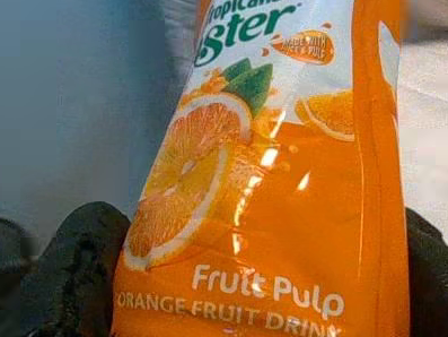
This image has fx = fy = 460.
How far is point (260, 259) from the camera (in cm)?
6.5
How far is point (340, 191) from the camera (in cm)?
7.1
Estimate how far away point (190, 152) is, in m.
0.079
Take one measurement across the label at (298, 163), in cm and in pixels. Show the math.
True size ≈ 4.2 cm
Endpoints: (160, 148), (398, 175)
Apparent size = √((398 − 160)² + (175 − 148)²) = 240 px
